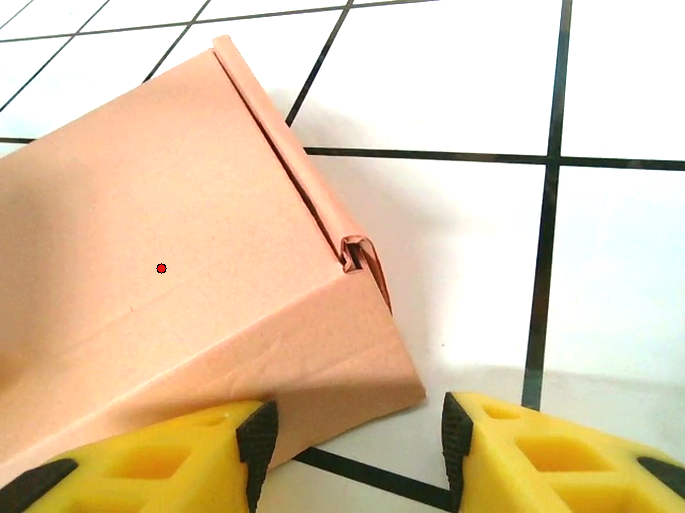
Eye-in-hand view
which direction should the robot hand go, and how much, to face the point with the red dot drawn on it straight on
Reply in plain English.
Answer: 0.041 m to the left and 0.030 m up should do it.
